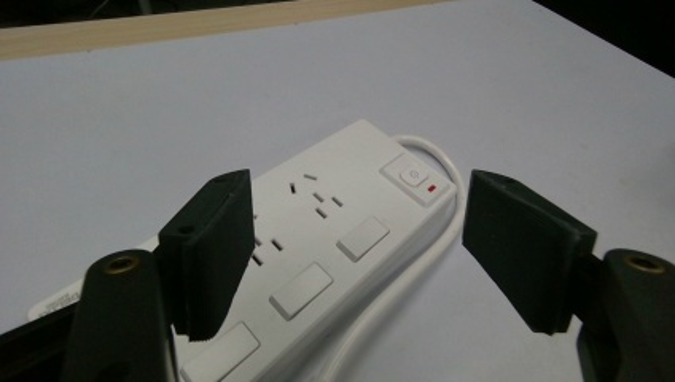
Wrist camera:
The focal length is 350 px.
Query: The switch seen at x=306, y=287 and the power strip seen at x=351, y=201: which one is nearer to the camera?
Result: It's the switch.
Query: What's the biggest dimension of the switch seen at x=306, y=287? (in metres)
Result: Around 0.028 metres long.
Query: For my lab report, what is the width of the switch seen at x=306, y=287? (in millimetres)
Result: Around 13 millimetres, I'd say.
